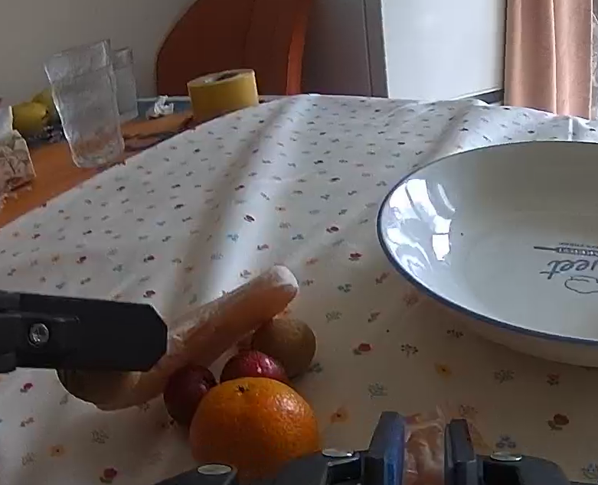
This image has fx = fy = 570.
Determine whether the point at (94, 457) or the point at (131, 44) is closer to the camera. Reply in plain English.
Answer:
the point at (94, 457)
So how far away from us is the point at (386, 118) in this picture, in m? Reply in plain English.
Answer:
It's 0.55 meters away.
For this photo, is the point at (292, 332) or the point at (129, 476) closer to the camera? Reply in plain English.
Answer:
That's the point at (129, 476).
Depth of the point at (66, 359) from the viewer, in m? Reply in plain English.
Answer:
0.13 meters from the camera.
Depth of the point at (305, 429) from the viewer, in m? Reply in plain English.
Answer:
0.17 meters from the camera.
Any idea how far the point at (386, 118) is from the point at (94, 457), in m? Reply in plain English.
Answer:
About 0.43 meters apart.
